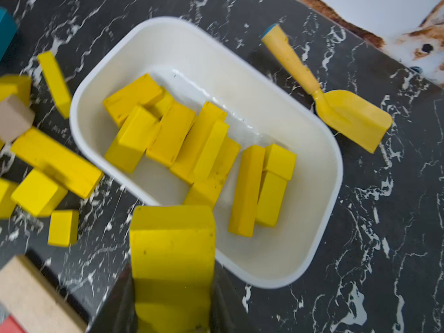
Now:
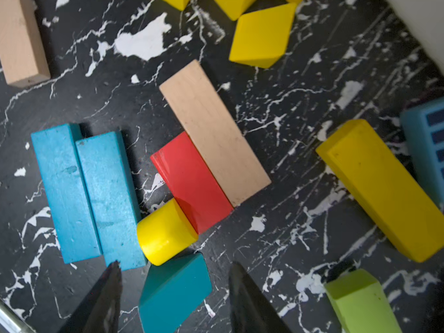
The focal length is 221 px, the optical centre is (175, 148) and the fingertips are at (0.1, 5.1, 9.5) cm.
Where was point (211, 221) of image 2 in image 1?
out of view
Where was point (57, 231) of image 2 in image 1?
out of view
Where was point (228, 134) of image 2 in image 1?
[44, 305]
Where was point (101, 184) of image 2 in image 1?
out of view
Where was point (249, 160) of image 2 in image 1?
[63, 322]
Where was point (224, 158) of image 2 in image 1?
[43, 326]
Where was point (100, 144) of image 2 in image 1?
out of view
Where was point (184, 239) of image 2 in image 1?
out of view
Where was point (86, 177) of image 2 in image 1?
out of view
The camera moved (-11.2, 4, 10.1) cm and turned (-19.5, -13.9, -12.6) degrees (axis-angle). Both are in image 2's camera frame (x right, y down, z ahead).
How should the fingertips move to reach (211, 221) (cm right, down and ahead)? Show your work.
Same point in image 1: out of view, so can't triangulate
Depth ≈ 14.6 cm
Right of the camera ≈ 2.4 cm
Down from the camera ≈ 4.5 cm
Offset = (right, down, depth) − fingertips = (2.4, 4.5, 14.6) − (0.1, 5.1, 9.5) = (2.3, -0.6, 5.1) cm
Between the fingers? no
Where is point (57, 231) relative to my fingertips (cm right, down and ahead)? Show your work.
Same point in image 1: out of view, so can't triangulate
Depth ≈ 15.4 cm
Right of the camera ≈ -8.3 cm
Down from the camera ≈ 5.5 cm
Offset = (right, down, depth) − fingertips = (-8.3, 5.5, 15.4) − (0.1, 5.1, 9.5) = (-8.4, 0.4, 5.9) cm
Between the fingers? no
